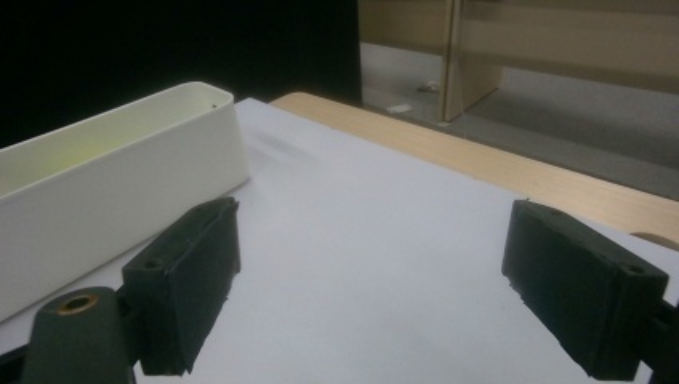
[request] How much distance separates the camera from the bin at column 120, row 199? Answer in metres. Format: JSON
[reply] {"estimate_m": 0.29}
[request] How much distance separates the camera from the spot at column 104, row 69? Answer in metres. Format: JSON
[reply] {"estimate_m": 0.96}
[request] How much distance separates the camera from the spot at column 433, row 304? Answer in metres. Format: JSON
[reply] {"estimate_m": 0.25}
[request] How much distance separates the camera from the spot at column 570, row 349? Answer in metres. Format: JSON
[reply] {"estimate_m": 0.07}
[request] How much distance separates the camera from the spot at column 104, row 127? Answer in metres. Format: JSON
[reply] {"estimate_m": 0.34}
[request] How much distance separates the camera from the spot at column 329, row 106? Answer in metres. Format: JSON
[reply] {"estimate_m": 0.58}
